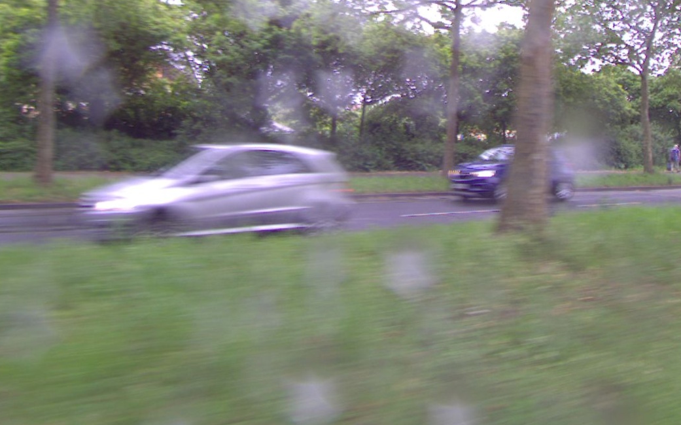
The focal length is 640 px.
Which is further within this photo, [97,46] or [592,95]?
[592,95]

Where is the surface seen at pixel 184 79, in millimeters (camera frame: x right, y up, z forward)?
(-8306, 6871, 34690)

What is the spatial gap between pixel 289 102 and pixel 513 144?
18381mm

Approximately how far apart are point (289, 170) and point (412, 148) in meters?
17.4

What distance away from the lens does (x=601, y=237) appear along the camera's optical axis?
27.9ft

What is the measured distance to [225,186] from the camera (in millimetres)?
10581

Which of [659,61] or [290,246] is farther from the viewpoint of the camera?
[659,61]

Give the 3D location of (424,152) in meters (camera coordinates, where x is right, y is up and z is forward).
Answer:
(3.78, 2.59, 28.58)

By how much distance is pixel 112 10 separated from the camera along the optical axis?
2039 centimetres

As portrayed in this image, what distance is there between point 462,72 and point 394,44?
5.61 metres

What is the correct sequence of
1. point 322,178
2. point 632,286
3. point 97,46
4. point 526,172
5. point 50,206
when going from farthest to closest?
point 97,46
point 50,206
point 322,178
point 526,172
point 632,286

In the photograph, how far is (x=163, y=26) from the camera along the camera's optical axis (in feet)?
75.7

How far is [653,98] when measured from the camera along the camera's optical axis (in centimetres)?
4044

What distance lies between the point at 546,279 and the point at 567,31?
1032 inches

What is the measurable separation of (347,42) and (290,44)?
10.6ft

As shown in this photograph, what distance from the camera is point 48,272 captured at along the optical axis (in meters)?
6.34

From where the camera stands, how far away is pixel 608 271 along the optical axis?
595 centimetres

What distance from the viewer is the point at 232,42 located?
24837 mm

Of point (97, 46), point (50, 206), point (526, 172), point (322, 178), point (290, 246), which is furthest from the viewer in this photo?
point (97, 46)

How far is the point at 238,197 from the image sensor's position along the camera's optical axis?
10.6m

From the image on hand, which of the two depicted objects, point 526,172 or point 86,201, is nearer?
point 526,172

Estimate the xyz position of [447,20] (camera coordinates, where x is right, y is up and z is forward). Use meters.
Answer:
(4.28, 7.35, 24.98)

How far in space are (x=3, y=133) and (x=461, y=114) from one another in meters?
21.6
